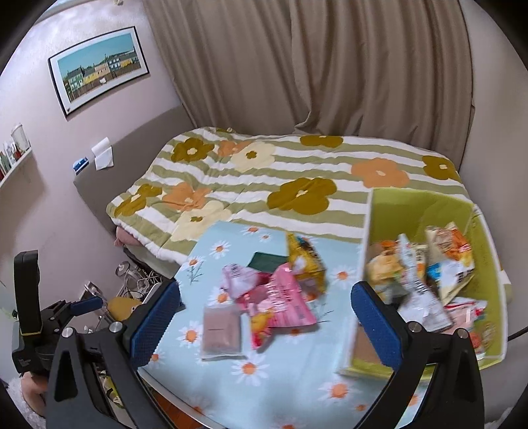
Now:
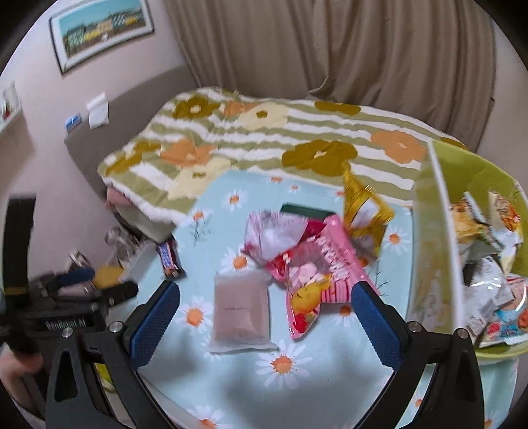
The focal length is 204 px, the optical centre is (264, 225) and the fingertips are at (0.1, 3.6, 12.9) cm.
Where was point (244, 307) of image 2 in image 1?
[222, 328]
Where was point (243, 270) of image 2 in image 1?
[223, 303]
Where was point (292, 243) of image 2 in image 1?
[250, 287]
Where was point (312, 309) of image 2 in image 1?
[261, 331]
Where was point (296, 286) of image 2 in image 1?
[252, 315]
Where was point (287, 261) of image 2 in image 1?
[247, 298]
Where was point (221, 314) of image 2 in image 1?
[207, 333]
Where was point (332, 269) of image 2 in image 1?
[274, 304]
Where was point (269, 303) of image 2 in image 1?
[240, 326]
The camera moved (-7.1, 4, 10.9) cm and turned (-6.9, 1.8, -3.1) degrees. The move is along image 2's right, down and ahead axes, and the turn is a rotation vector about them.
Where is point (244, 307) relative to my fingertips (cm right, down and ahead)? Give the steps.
In image 1: (222, 328)
Lens distortion: too large to triangulate
Estimated depth: about 22.5 cm
Right of the camera: about -2.4 cm
Down from the camera: about 9.6 cm
Offset = (right, down, depth) - fingertips = (-2.4, 9.6, 22.5) - (0.1, 3.6, 12.9) = (-2.5, 6.0, 9.6) cm
Between the fingers? no
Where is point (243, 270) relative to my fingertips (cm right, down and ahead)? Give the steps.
In image 1: (223, 303)
Lens distortion: too large to triangulate
Estimated depth: about 28.7 cm
Right of the camera: about -3.1 cm
Down from the camera: about 6.5 cm
Offset = (right, down, depth) - fingertips = (-3.1, 6.5, 28.7) - (0.1, 3.6, 12.9) = (-3.2, 2.9, 15.8) cm
Between the fingers? no
